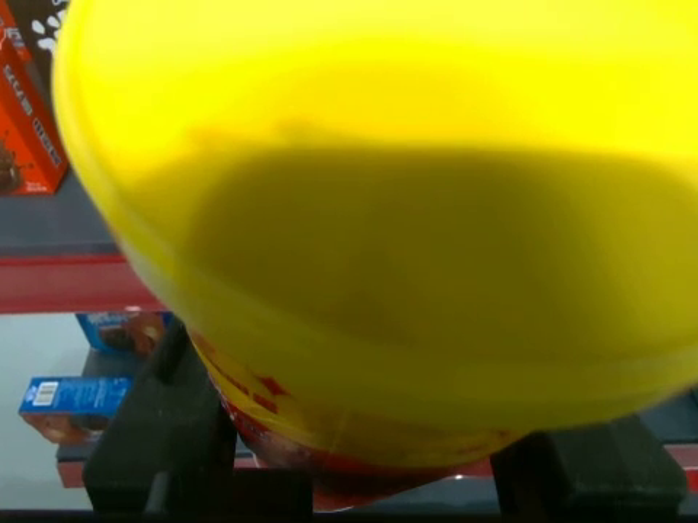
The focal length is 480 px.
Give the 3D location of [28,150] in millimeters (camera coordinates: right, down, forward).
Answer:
(-205, -71, 297)

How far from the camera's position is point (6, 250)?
11.35 inches

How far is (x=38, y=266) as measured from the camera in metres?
0.284

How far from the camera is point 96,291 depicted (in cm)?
29.4

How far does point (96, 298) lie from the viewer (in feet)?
0.972

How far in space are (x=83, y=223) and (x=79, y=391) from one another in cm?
35.9

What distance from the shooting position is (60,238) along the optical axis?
0.296 meters

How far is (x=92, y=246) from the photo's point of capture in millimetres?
294

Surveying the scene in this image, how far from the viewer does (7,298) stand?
0.958 feet

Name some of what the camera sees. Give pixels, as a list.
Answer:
- wide yellow lid [432, 218]

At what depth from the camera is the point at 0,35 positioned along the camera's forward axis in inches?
10.56

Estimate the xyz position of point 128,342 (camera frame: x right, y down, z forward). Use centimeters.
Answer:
(-30.3, 11.1, 64.5)
